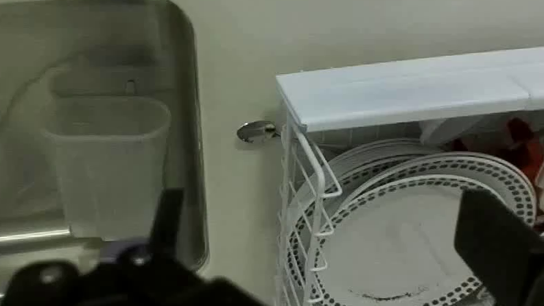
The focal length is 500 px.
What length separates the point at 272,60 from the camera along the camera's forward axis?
0.563 m

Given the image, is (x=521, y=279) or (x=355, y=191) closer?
(x=521, y=279)

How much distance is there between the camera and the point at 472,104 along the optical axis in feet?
1.584

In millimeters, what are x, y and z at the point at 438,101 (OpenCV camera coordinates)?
(153, -48, 484)

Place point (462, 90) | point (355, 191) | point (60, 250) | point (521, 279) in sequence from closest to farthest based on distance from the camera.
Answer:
point (521, 279) < point (462, 90) < point (355, 191) < point (60, 250)

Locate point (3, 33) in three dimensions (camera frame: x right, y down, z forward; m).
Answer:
(-0.347, -0.155, 0.621)

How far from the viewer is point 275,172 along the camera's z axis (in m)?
0.656

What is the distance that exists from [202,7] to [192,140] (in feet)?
0.703

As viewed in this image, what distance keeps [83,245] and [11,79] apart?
293 millimetres

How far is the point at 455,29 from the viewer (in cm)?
59.0

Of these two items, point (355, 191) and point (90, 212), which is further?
point (90, 212)

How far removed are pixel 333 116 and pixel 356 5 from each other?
153mm

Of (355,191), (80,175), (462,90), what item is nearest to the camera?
(462,90)

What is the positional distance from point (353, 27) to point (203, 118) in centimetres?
19.7

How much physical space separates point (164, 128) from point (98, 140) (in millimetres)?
87

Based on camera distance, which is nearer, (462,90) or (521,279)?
(521,279)

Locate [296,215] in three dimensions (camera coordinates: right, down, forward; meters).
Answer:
(0.027, 0.074, 0.595)

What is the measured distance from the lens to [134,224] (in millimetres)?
744

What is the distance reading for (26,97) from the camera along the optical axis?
2.215ft

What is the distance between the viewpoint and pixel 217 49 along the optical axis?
54.2cm

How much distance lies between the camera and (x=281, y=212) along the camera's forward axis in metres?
0.637

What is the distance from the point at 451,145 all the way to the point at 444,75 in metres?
0.157

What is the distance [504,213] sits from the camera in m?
0.143
